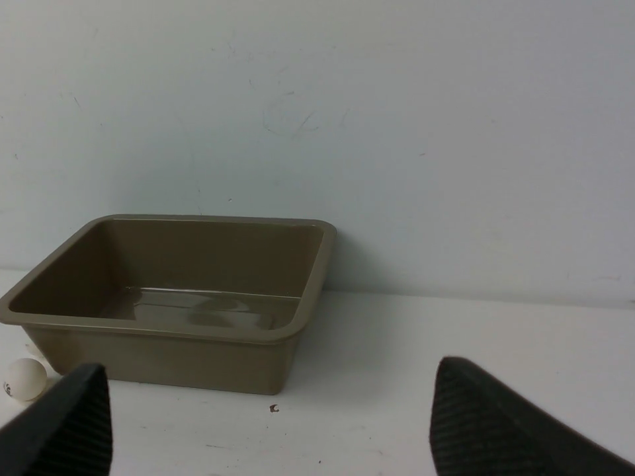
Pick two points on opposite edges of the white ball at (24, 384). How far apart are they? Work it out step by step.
Physical span ≈ 3.9 cm
Endpoints: (19, 400), (32, 359)
Span in pixels = √((32 − 19)² + (400 − 359)²) = 43 px
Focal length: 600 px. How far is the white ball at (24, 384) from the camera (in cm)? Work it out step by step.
Distance from the camera = focal length × physical span ÷ span in pixels = 600 × 3.9 ÷ 43 = 54.4 cm
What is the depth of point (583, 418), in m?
0.505
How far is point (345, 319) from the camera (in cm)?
66.4
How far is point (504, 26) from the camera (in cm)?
54.1
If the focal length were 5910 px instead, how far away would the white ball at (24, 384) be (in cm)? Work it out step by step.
Distance from the camera = focal length × physical span ÷ span in pixels = 5910 × 3.9 ÷ 43 = 536.0 cm
